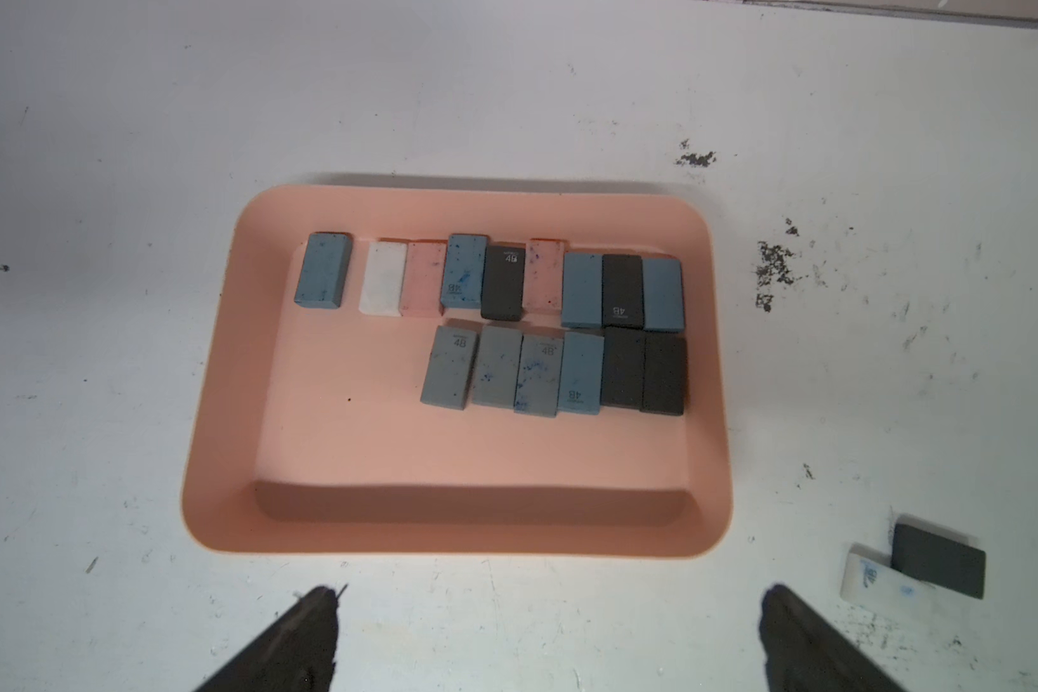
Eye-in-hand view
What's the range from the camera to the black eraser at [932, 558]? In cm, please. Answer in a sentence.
The estimated depth of the black eraser at [932, 558] from the camera is 23.9 cm.
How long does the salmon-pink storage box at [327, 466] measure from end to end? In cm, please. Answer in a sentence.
Physically, the salmon-pink storage box at [327, 466] is about 27.6 cm in length.
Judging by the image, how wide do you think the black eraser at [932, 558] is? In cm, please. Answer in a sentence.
The black eraser at [932, 558] measures 2.6 cm across.
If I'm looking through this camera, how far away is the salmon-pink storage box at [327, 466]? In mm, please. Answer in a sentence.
Looking through the camera, the salmon-pink storage box at [327, 466] is about 249 mm away.
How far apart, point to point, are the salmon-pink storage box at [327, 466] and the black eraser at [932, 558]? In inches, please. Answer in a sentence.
The salmon-pink storage box at [327, 466] and the black eraser at [932, 558] are 13.7 in apart.
